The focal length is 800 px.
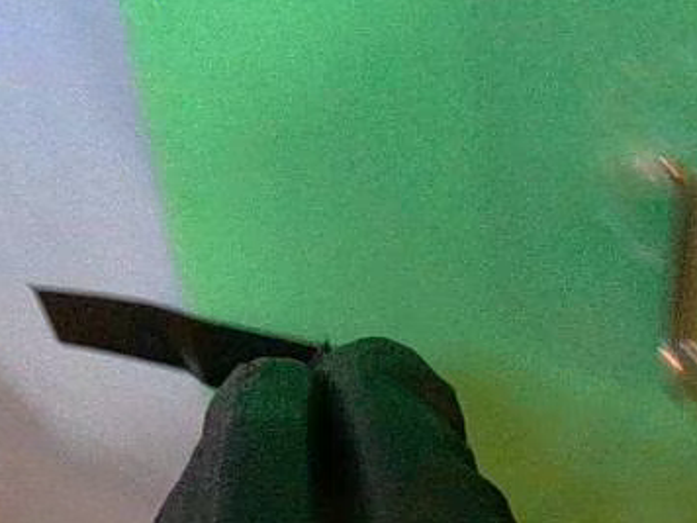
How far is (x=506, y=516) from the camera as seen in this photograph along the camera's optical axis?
0.077 metres

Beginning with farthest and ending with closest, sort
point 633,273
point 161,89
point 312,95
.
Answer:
1. point 161,89
2. point 312,95
3. point 633,273

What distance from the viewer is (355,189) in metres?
0.126

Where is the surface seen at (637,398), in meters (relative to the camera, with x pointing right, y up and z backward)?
(0.037, -0.018, -0.107)

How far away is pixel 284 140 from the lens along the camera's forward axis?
0.436 ft

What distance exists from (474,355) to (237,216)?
53 mm

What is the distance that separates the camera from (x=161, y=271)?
17.6 cm

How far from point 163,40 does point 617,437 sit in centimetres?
10.1

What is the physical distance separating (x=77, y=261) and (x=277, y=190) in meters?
0.086

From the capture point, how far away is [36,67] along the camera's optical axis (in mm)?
180

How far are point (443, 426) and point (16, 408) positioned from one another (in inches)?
8.76

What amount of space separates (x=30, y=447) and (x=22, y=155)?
12.4cm

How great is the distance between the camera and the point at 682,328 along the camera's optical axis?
100 mm

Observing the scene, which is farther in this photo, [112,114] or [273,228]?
[112,114]

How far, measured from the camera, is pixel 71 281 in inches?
8.13

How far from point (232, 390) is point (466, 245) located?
4.6 cm

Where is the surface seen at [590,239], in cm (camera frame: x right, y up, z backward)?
(3.0, 0.3, -10.4)

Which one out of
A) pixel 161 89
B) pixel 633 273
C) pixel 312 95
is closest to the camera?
pixel 633 273

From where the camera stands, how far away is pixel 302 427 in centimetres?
7.5

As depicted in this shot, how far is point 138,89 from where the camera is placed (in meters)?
0.157

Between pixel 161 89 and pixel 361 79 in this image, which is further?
pixel 161 89

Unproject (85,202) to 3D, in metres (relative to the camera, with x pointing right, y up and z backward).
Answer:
(-0.064, 0.014, -0.188)
